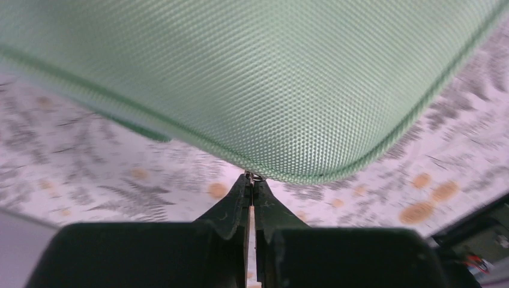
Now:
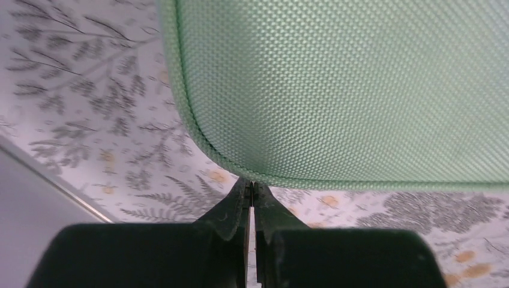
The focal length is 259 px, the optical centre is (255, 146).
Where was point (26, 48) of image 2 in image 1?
out of view
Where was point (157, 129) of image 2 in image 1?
[66, 149]
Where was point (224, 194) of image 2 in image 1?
[154, 187]
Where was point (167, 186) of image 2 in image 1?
[105, 194]
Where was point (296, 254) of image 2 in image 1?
on the gripper
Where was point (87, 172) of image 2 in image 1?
[41, 202]
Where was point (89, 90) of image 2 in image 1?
out of view
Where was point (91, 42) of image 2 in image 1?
out of view
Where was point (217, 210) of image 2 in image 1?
on the gripper
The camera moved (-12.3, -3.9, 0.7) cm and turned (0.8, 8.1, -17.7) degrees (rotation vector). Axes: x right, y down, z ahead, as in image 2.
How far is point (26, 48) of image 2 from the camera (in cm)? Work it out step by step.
In image 1: out of view, so can't triangulate
Depth by eye ≈ 17.1 cm
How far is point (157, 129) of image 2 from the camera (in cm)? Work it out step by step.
In image 1: (66, 149)
Lens distortion: small
With the camera's turn undone = (66, 149) rotated by (-0.8, -8.1, 17.7) degrees = (13, 82)
Disparity in x = 13 − 157 = -144 px
Pixels from centre = 13 − 255 = -242 px
Depth = (focal length × move right − pixels from centre × move ahead) / disparity = (259 × (-12.3) − (-242) × 0.7) / (-144) = (-3185.7 − (-169.4)) / (-144) = -3016.3 / (-144) = 20.9 cm
